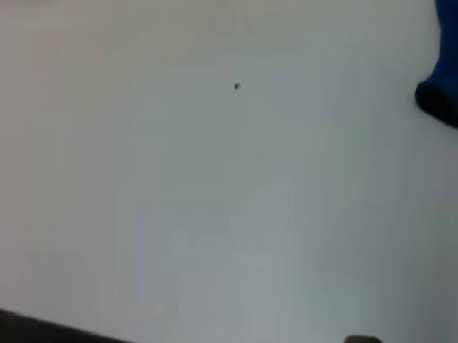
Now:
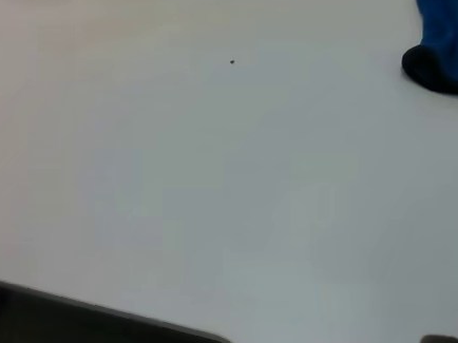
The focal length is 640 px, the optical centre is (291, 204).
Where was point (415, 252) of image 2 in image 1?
[417, 305]
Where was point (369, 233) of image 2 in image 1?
[375, 286]
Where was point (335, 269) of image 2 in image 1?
[342, 322]
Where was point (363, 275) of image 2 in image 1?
[368, 328]
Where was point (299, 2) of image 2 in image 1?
[305, 8]
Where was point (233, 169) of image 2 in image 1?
[245, 219]
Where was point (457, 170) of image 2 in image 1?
out of view
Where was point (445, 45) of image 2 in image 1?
out of view
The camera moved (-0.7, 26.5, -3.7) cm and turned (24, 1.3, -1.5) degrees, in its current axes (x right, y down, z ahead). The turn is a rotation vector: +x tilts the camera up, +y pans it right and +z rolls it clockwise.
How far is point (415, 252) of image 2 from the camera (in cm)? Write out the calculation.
Same point in image 1: (417, 305)
Lens distortion: small
Without the rotation = (417, 305) rotated by (-24, -1.3, 1.5) degrees = (416, 622)
Disparity in y = 622 - 252 = 370 px
Pixels from centre = 622 - 204 = 418 px
Depth = (focal length * move down - pixels from centre * move ahead) / disparity = (640 * 26.5 - 418 * (-3.7)) / 370 = (16960 - (-1546.6)) / 370 = 18506.6 / 370 = 50.0 cm
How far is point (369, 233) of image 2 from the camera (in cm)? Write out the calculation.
Same point in image 1: (375, 286)
Lens distortion: small
Without the rotation = (375, 286) rotated by (-24, -1.3, 1.5) degrees = (366, 595)
Disparity in y = 595 - 233 = 362 px
Pixels from centre = 595 - 204 = 391 px
Depth = (focal length * move down - pixels from centre * move ahead) / disparity = (640 * 26.5 - 391 * (-3.7)) / 362 = (16960 - (-1446.7)) / 362 = 18406.7 / 362 = 50.8 cm
